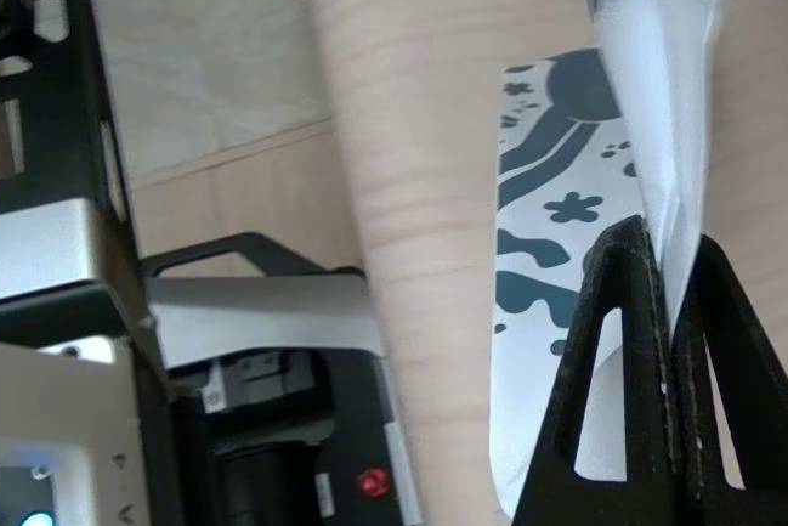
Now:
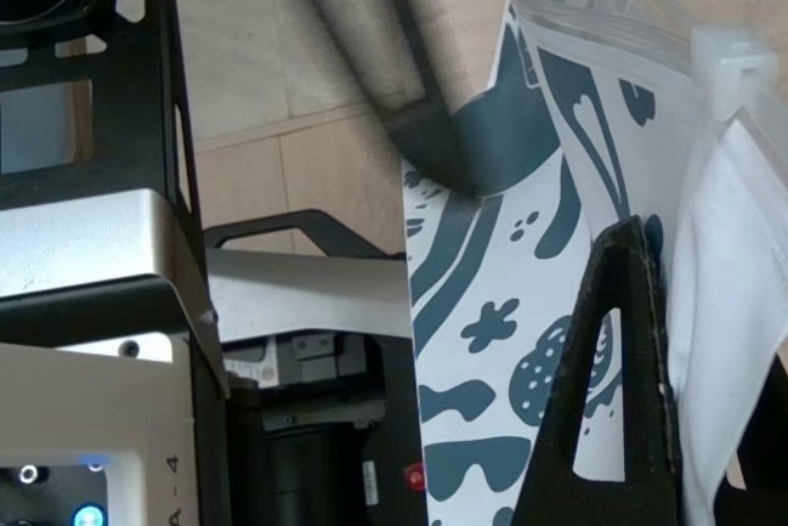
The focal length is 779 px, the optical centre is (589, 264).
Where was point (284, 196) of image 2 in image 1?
[219, 226]
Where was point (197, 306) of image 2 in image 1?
[135, 312]
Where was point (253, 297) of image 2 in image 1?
[194, 321]
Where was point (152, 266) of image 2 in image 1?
[88, 272]
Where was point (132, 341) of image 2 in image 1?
[72, 347]
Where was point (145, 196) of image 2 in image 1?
[76, 205]
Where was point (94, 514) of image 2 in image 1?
[42, 521]
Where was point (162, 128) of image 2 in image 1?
[89, 140]
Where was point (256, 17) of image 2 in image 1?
[181, 53]
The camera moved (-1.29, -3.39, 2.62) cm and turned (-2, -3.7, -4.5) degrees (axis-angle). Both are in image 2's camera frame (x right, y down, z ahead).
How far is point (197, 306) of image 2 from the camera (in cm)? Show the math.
Match in image 1: (135, 312)
Lens distortion: small
Without the rotation = (135, 312) rotated by (2, 3.7, 4.5) degrees = (199, 251)
Parallax in y = 251 - 306 = -55 px
Pixels from centre = 251 - 264 = -13 px
Depth = (focal length × move down - pixels from centre × move ahead) / parallax = (779 × (-3.39) - (-13) × 2.62) / (-55) = (-2640.81 - (-34.06)) / (-55) = -2606.75 / (-55) = 47.4 cm
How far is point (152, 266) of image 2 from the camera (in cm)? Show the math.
Match in image 1: (88, 272)
Lens distortion: small
Without the rotation = (88, 272) rotated by (2, 3.7, 4.5) degrees = (158, 209)
Parallax in y = 209 - 266 = -57 px
Pixels from centre = 209 - 264 = -55 px
Depth = (focal length × move down - pixels from centre × move ahead) / parallax = (779 × (-3.39) - (-55) × 2.62) / (-57) = (-2640.81 - (-144.1)) / (-57) = -2496.71 / (-57) = 43.8 cm
